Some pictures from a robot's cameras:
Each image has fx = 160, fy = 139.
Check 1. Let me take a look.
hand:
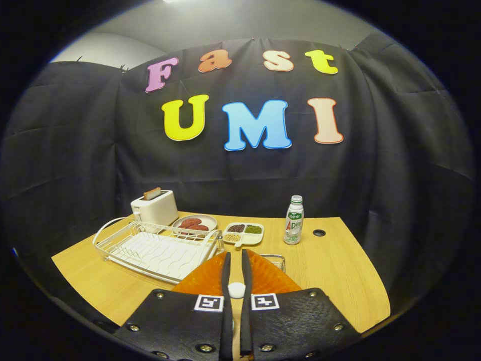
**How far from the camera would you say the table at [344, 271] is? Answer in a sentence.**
The z-distance from the camera to the table at [344, 271] is 329 millimeters.

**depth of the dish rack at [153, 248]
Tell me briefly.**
The depth of the dish rack at [153, 248] is 477 millimeters.

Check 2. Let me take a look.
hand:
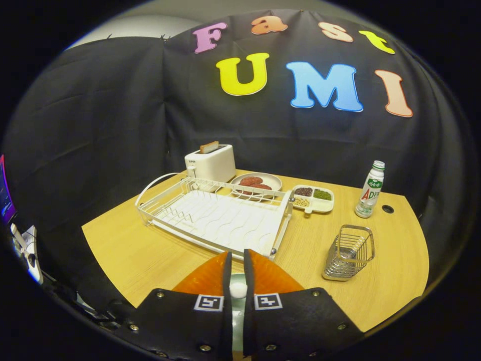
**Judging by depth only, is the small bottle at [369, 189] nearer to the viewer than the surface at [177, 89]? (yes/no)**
Yes.

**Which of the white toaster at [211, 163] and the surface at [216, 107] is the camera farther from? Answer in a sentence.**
Comparing how far the white toaster at [211, 163] and the surface at [216, 107] are from the camera, the farther is the surface at [216, 107].

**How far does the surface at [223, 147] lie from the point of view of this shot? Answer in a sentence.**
The surface at [223, 147] has a depth from the camera of 672 millimeters.

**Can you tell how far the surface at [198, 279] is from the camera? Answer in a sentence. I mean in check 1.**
The distance from the camera to the surface at [198, 279] comes out to 86 millimeters.

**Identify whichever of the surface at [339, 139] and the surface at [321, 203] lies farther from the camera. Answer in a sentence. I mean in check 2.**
Of the surface at [339, 139] and the surface at [321, 203], the one farther from the camera is the surface at [339, 139].

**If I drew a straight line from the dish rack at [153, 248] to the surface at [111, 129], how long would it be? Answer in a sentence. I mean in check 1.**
Measured point to point, the dish rack at [153, 248] and the surface at [111, 129] are 957 millimeters apart.

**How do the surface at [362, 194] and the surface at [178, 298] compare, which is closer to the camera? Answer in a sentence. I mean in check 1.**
When the surface at [362, 194] and the surface at [178, 298] are compared by distance to the camera, the closer is the surface at [178, 298].

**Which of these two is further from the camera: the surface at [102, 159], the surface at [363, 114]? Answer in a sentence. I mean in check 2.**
Out of the surface at [102, 159] and the surface at [363, 114], the one further from the camera is the surface at [102, 159].

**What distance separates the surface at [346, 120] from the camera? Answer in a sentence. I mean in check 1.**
The camera is separated from the surface at [346, 120] by 689 millimeters.

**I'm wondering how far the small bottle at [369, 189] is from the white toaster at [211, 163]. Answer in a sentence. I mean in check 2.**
The actual distance between the white toaster at [211, 163] and the small bottle at [369, 189] is close to 527 millimeters.

